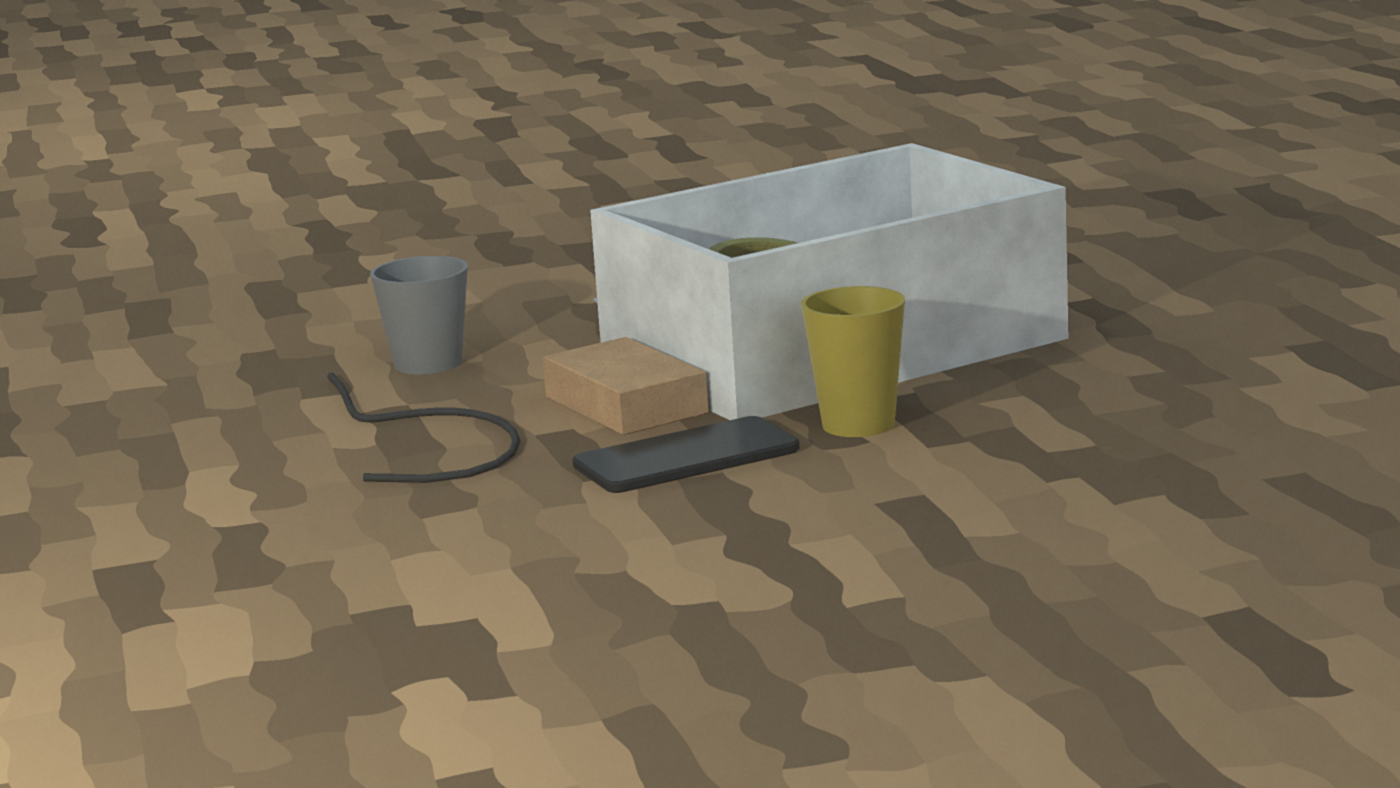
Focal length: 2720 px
Q: which is nearer, the spot at pixel (463, 142) or the cup at (423, 311)
A: cup at (423, 311)
Q: What's the camera's distance to the spot at pixel (593, 86) in metres?
A: 3.08
Q: What's the distance from my viewpoint to the box at (625, 385) in metres?
A: 1.94
